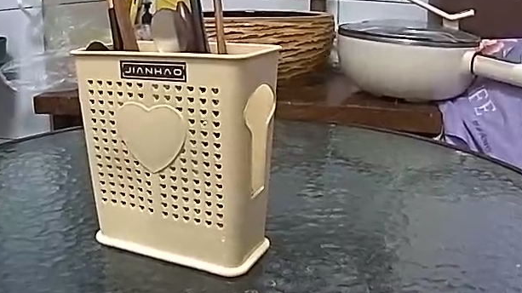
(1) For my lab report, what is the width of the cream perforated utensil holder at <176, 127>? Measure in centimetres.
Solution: 13.7 centimetres
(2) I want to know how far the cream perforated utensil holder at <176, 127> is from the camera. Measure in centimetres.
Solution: 34.5 centimetres
